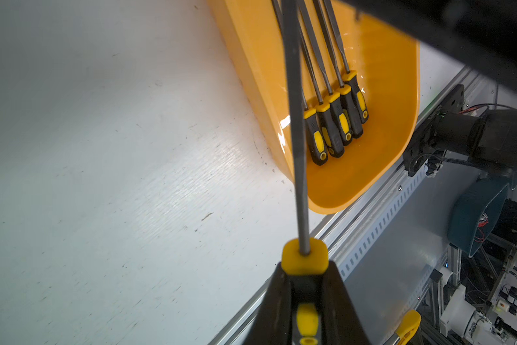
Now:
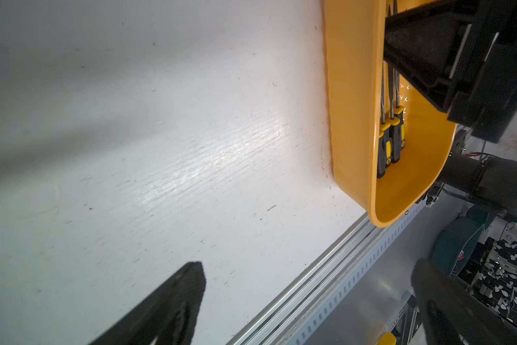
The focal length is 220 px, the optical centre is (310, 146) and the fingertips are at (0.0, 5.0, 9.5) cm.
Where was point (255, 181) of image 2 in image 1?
[172, 193]
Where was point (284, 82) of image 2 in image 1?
[173, 80]
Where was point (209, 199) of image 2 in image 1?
[115, 223]
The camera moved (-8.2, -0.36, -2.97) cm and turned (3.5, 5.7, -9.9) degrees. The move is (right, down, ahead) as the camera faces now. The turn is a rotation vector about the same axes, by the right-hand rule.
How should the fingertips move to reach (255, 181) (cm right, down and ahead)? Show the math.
Same point in image 1: (172, 193)
Lens distortion: small
Without the rotation = (172, 193) rotated by (-3.5, -5.7, 9.9) degrees = (129, 183)
Parallax in x = 129 - 255 = -126 px
Pixels from centre = 129 - 310 = -181 px
Depth = (focal length × move right - pixels from centre × move ahead) / parallax = (220 × (-8.2) - (-181) × (-2.97)) / (-126) = (-1804 - 537.57) / (-126) = -2341.57 / (-126) = 18.6 cm
Right of the camera ≈ -4.7 cm
Down from the camera ≈ 2.7 cm
Offset = (right, down, depth) - fingertips = (-4.7, 2.7, 18.6) - (0.0, 5.0, 9.5) = (-4.7, -2.3, 9.1) cm
Between the fingers? no
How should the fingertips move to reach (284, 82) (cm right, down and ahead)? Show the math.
Same point in image 1: (173, 80)
Lens distortion: small
Without the rotation = (173, 80) rotated by (-3.5, -5.7, 9.9) degrees = (157, 65)
Parallax in x = 157 - 284 = -127 px
Pixels from centre = 157 - 310 = -153 px
Depth = (focal length × move right - pixels from centre × move ahead) / parallax = (220 × (-8.2) - (-153) × (-2.97)) / (-127) = (-1804 - 454.41) / (-127) = -2258.41 / (-127) = 17.8 cm
Right of the camera ≈ -2.1 cm
Down from the camera ≈ -4.8 cm
Offset = (right, down, depth) - fingertips = (-2.1, -4.8, 17.8) - (0.0, 5.0, 9.5) = (-2.1, -9.8, 8.3) cm
Between the fingers? no
